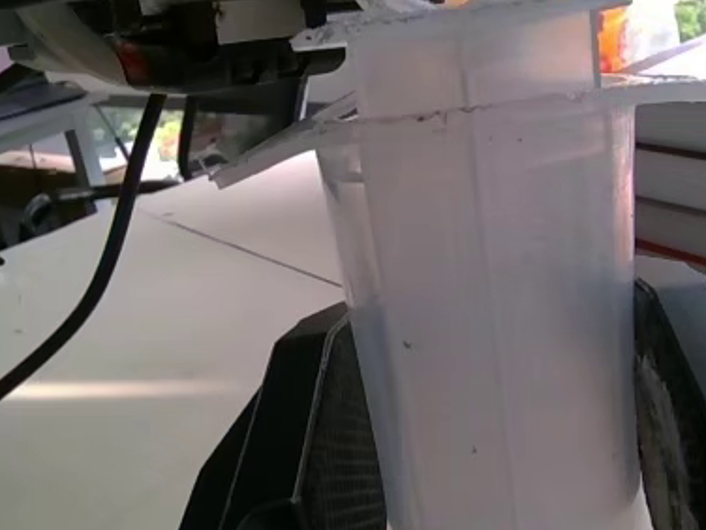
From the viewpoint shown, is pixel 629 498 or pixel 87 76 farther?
pixel 87 76

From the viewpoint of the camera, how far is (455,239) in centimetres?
7.7

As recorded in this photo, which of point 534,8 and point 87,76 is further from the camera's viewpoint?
point 87,76

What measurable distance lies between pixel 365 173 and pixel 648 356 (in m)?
0.036

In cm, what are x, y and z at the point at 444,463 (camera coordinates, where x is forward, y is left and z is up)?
(8.6, -1.1, -2.3)

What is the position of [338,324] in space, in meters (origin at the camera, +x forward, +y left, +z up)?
(0.092, 0.002, -0.007)

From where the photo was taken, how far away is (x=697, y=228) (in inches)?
17.74

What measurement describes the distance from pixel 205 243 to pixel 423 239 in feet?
1.740

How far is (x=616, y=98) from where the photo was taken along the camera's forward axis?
0.240 ft

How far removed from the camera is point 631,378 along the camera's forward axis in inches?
3.22

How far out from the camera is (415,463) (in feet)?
0.286

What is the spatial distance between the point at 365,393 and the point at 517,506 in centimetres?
2.3

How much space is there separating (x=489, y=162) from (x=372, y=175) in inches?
0.48

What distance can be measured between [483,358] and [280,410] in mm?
23

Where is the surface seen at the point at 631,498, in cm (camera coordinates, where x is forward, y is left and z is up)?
(8.7, -3.4, -2.8)

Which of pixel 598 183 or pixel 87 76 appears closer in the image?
pixel 598 183

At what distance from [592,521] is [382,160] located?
5.0 centimetres

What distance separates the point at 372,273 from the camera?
0.082 meters

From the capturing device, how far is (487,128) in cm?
7.2

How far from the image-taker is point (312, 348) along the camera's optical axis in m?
0.086

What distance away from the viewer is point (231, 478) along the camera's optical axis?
69 mm
